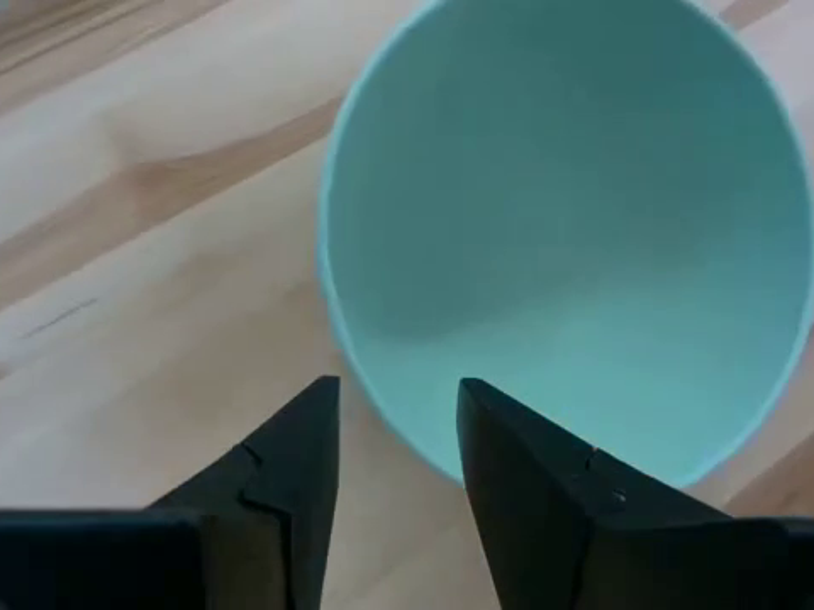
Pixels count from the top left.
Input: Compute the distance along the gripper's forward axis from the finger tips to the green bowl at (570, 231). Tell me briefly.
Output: 115mm.
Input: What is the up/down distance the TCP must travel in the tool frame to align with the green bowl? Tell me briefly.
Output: 11mm up in the wrist view.
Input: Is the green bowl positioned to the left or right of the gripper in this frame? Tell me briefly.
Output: From what I can see, right.
